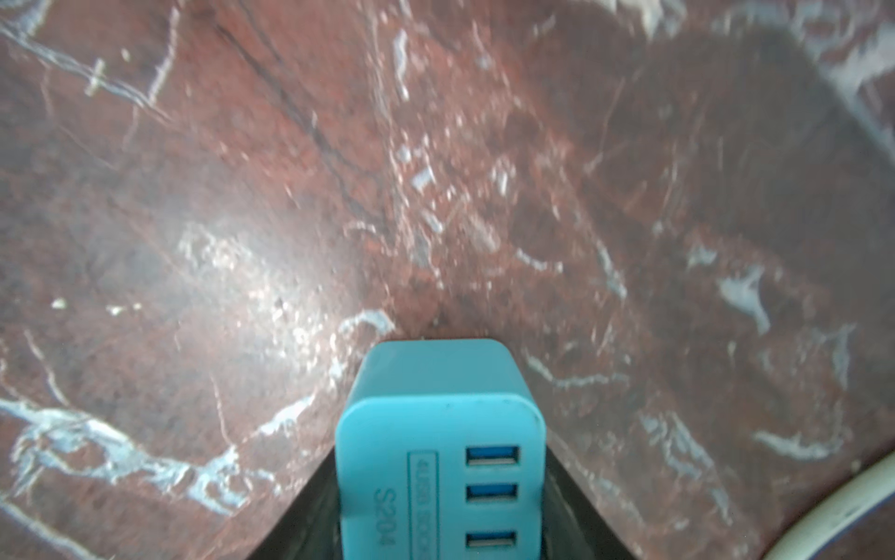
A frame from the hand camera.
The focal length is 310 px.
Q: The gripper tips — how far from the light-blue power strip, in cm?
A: 3.1 cm.
